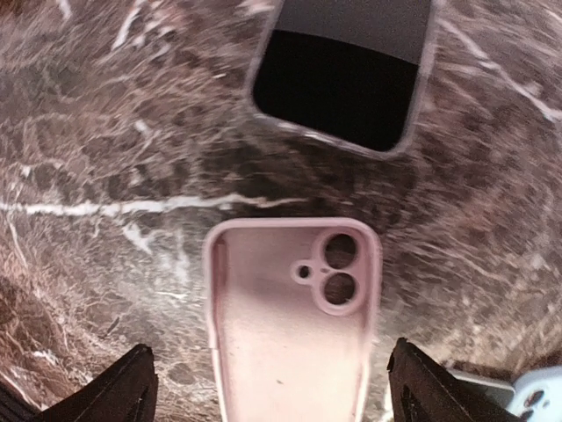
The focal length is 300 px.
Between the pink phone case seen at (295,325) and the black phone seen at (343,79), the nearer to the camera turns out to be the black phone.
Between the point at (34,96) and the point at (398,86), the nearer to the camera turns out to be the point at (398,86).
Between the point at (154,262) and the point at (268,76), the nearer to the camera turns out to be the point at (268,76).
The camera sees the point at (378,60) at a depth of 0.113 m.
In this image, the depth of the point at (428,192) is roughly 0.126 m.
The point at (396,214) has a depth from the camera of 0.129 m.
The black phone seen at (343,79) lies at a distance from the pink phone case seen at (295,325) of about 0.115 m.
